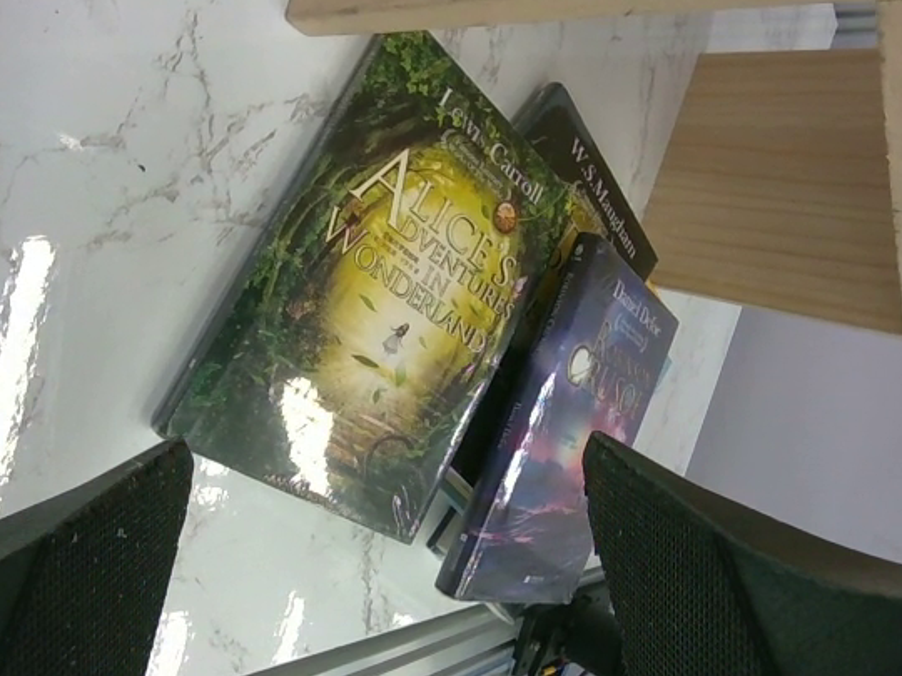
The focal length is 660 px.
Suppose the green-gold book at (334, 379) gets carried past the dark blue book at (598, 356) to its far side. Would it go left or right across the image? Right
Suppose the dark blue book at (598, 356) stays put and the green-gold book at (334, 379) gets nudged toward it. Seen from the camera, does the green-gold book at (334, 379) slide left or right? Right
